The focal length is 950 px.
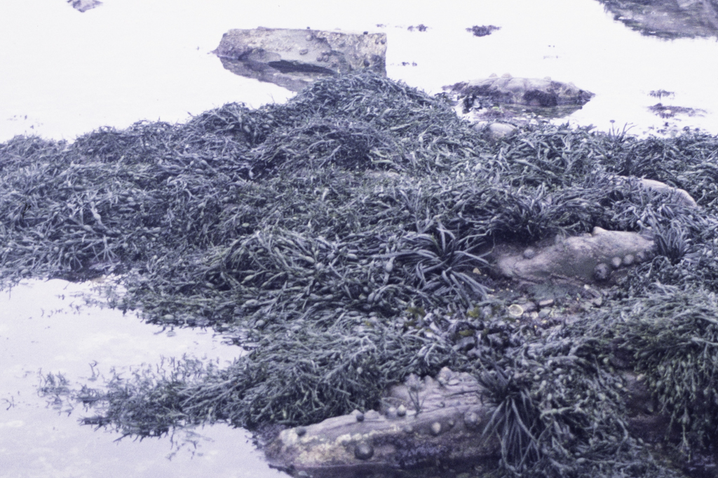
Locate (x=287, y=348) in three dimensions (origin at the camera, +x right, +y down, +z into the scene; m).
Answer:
(-0.49, 0.75, 6.58)

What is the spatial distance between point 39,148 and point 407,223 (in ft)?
15.6

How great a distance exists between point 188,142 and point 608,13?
32.0ft

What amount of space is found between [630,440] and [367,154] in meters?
4.67

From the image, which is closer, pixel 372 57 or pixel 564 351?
pixel 564 351

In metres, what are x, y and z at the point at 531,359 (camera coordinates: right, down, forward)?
(1.09, 0.76, 5.96)

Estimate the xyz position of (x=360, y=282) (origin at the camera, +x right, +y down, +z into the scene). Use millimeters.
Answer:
(13, 325, 7127)

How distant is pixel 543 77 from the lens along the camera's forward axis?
41.5 feet

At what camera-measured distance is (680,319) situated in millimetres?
5976

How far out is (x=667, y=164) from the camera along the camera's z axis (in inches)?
356

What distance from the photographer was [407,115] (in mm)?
10728

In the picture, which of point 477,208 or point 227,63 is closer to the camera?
point 477,208

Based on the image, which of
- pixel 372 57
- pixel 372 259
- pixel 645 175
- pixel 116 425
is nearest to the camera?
pixel 116 425

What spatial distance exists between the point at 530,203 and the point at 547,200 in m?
0.30

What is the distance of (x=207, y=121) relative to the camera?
10409mm

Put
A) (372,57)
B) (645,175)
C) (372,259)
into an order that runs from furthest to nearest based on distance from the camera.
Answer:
(372,57) > (645,175) > (372,259)

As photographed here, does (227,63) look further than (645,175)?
Yes

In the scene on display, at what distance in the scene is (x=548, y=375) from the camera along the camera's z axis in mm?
5806

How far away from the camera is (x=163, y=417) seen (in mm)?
6096

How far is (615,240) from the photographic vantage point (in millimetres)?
7284

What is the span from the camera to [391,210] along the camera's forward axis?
7.84 metres

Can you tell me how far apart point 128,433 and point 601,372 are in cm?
298

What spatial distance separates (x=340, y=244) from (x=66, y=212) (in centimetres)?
272
